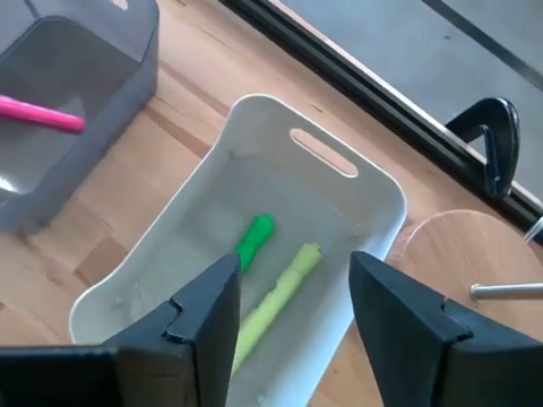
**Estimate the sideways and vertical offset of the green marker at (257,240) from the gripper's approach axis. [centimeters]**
1.7 centimeters to the left and 7.4 centimeters down.

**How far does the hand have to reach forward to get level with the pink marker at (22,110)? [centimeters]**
19.8 centimeters.

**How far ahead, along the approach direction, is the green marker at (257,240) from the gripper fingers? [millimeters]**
168 millimeters.

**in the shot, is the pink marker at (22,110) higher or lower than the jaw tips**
Higher.

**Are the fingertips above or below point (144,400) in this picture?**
Above.

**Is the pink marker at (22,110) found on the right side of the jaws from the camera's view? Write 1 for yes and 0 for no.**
0

